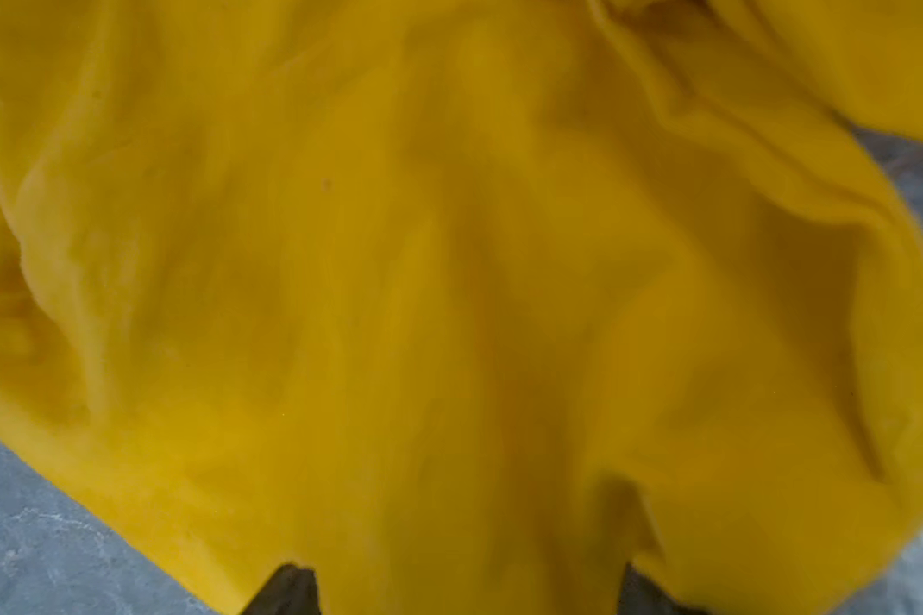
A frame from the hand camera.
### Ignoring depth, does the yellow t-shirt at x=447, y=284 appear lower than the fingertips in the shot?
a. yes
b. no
b. no

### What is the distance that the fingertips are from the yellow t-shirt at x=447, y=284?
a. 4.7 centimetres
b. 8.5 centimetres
a. 4.7 centimetres

